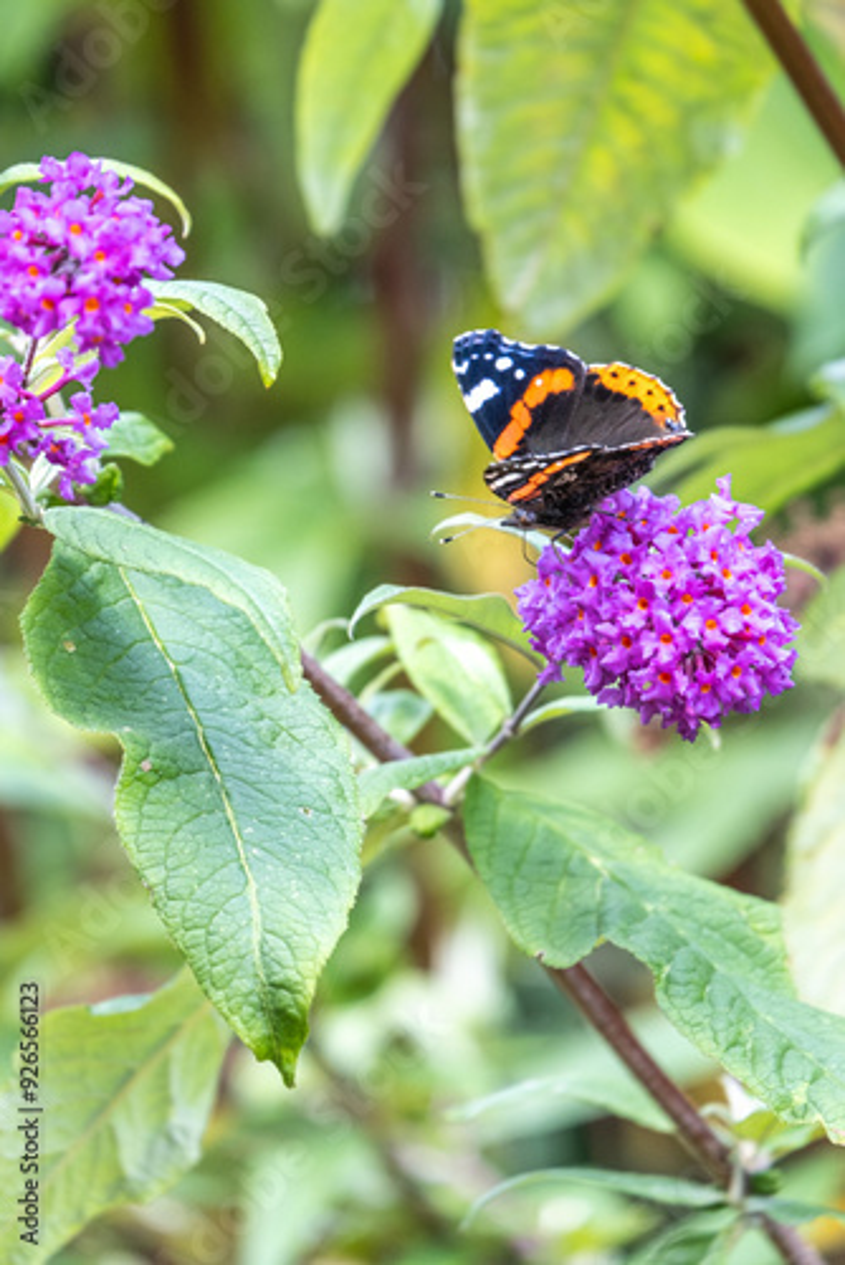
the red admiral butterfly at 562,426 distance from lens: 46 centimeters
longest extent of the green leaf at 206,757: 10 centimeters
depth of the green leaf at 206,757: 40 centimeters
